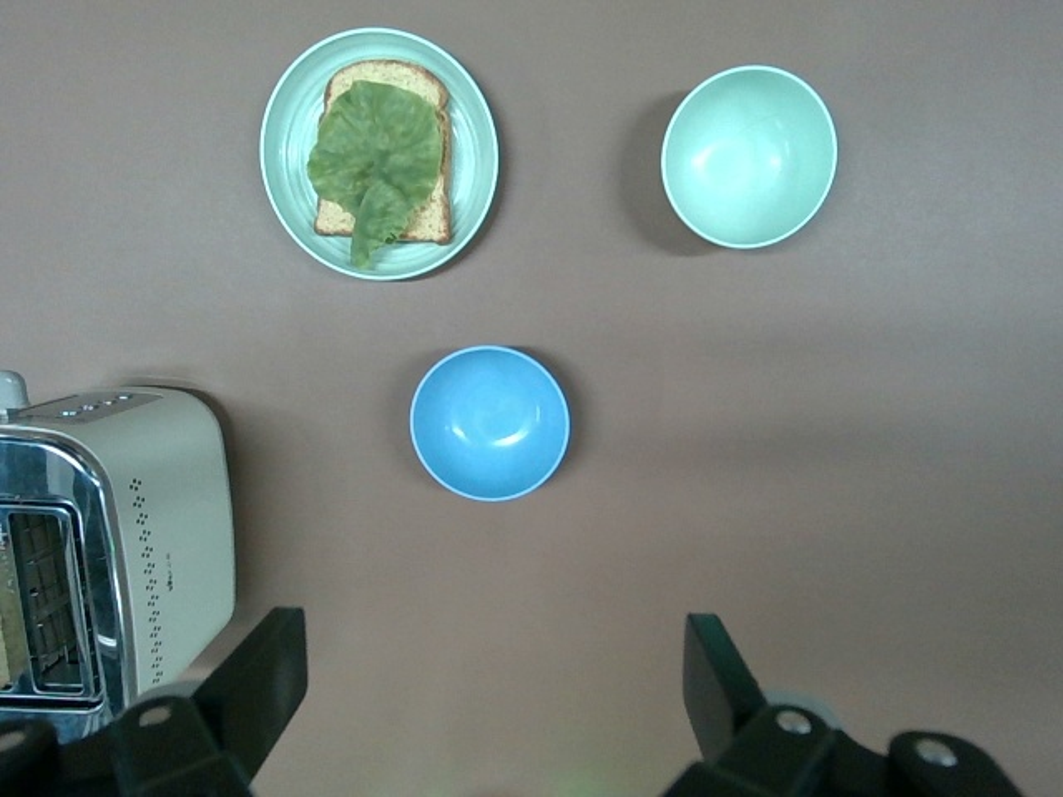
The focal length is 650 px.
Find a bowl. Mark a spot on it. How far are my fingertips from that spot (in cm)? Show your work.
Where the fingertips would meet: at (496, 648), depth ≈ 16.4 cm
Bowl: at (751, 141), depth ≈ 52.8 cm
Ahead = object depth - fingertip depth = 52.8 - 16.4 = 36.4 cm
Right of the fingertips ≈ 18.8 cm
Down from the fingertips ≈ -28.0 cm
Straight-line distance = √(ahead² + right² + down²) = √(36.4² + 18.8² + (-28.0)²) = 49.6 cm
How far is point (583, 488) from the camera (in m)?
0.611
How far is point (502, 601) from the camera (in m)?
0.636
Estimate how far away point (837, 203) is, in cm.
55.1
